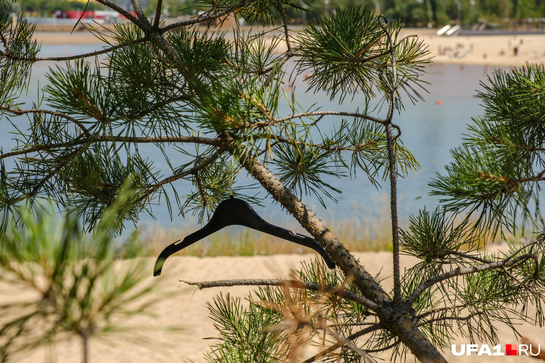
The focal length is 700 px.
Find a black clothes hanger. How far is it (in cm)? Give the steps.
Position in the image: (240, 218)
Edge pixels: (160, 254), (323, 247)
Size in pixels = √((323 - 160)² + (254 - 247)²) = 163 px
Real size ≈ 38.8 cm
Distance from the camera = focal length × real size / size in pixels = 700 × 38.8 / 163 = 166.6 cm
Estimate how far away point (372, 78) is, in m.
1.943
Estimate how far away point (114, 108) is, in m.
1.476
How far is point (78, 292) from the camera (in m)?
1.056
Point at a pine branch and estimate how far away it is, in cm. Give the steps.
Position in the image: (394, 171)
Edge pixels: (381, 14), (396, 302)
Size in pixels = √((396 - 381)² + (302 - 14)²) = 288 px
Real size ≈ 64.3 cm
Distance from the camera = focal length × real size / size in pixels = 700 × 64.3 / 288 = 156.3 cm
